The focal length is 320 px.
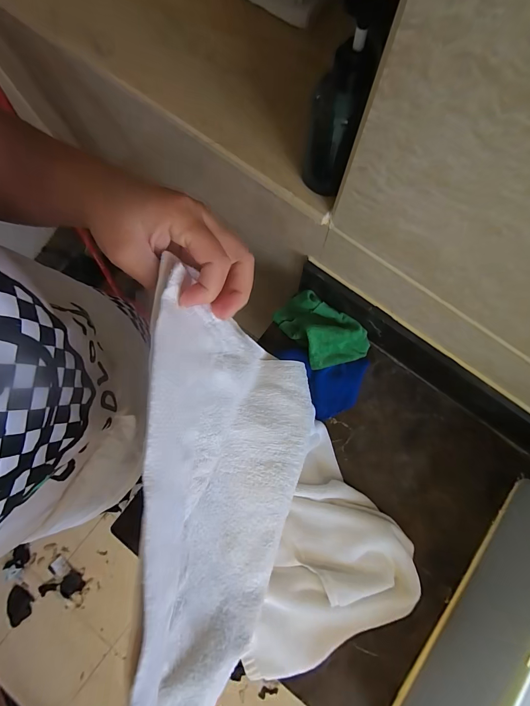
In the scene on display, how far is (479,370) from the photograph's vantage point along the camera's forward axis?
1.442 ft

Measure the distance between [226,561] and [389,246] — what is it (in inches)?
15.56

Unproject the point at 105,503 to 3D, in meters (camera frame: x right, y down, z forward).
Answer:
(-0.193, 0.183, 0.394)

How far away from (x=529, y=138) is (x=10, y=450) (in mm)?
368

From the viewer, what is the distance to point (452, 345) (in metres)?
0.435

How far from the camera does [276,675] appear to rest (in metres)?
0.436

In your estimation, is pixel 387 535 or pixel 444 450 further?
pixel 444 450

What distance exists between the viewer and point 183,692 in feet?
0.769

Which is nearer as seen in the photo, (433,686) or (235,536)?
(235,536)

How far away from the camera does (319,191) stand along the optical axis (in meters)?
0.386

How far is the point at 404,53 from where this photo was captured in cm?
20.3

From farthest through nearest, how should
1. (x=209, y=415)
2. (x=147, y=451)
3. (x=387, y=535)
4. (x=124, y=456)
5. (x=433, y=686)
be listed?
(x=433, y=686), (x=387, y=535), (x=124, y=456), (x=209, y=415), (x=147, y=451)

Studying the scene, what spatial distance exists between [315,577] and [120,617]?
0.981 m

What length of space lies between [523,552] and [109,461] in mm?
707

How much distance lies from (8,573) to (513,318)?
153.8 cm

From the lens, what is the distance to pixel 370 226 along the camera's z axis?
35.0 centimetres

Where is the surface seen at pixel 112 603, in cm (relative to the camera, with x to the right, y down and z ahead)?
(-50.1, 82.8, 106.7)

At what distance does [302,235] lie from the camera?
17.97 inches

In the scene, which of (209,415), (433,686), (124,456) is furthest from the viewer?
(433,686)

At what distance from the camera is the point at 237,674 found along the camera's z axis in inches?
39.99

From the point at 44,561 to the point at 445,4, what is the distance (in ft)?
4.995

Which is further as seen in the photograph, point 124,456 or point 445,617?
point 445,617

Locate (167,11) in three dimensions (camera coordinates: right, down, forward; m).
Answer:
(-0.131, -0.459, 0.434)
